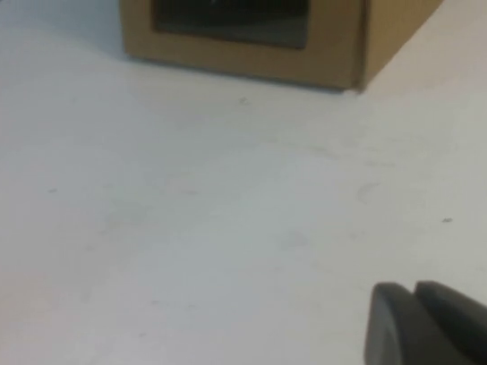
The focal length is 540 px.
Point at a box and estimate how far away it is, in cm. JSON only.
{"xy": [336, 44], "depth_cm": 43.1}
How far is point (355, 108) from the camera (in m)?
0.460
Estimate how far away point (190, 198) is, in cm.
39.5
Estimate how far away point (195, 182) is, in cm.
41.1
